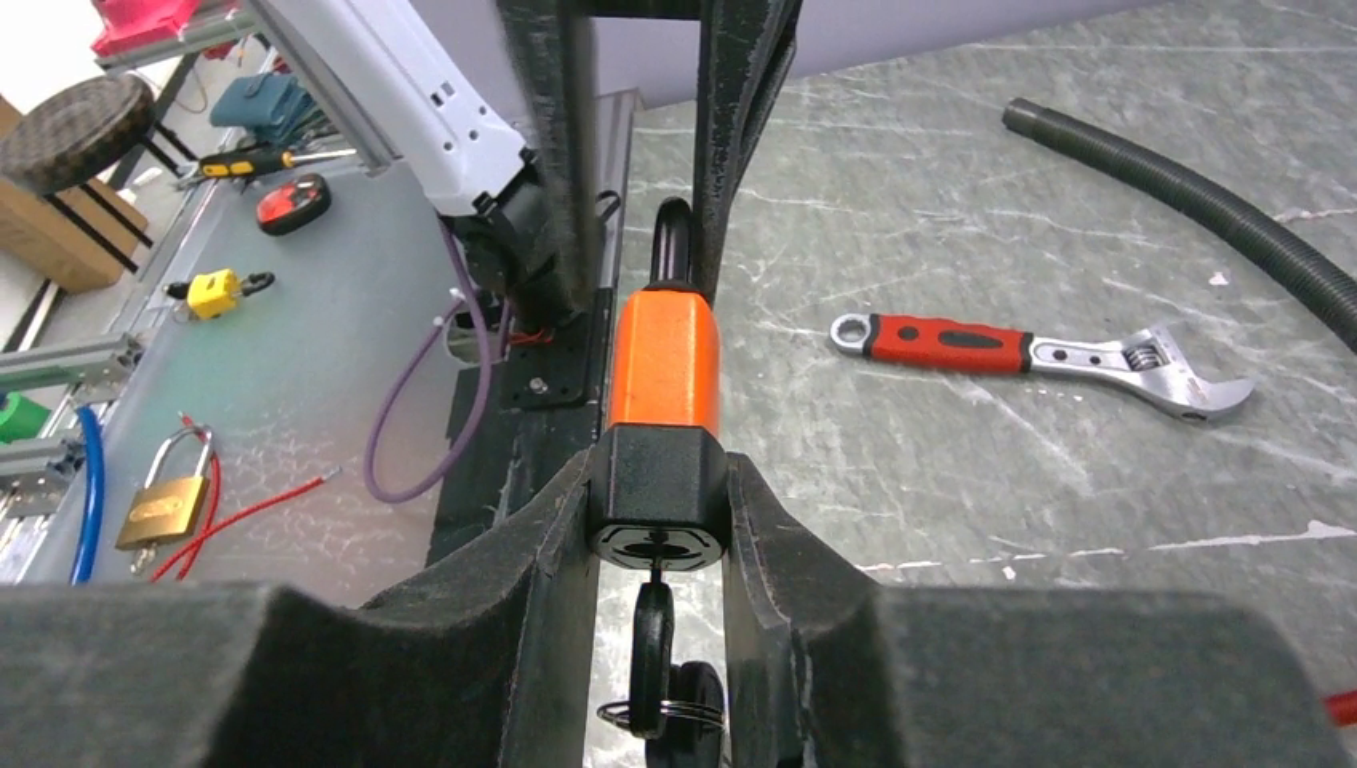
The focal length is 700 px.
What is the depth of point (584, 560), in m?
0.11
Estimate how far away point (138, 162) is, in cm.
269.5
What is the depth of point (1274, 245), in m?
0.45
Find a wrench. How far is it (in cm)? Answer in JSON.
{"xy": [1138, 364], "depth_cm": 43.4}
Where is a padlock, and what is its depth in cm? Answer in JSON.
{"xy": [167, 503], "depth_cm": 56.0}
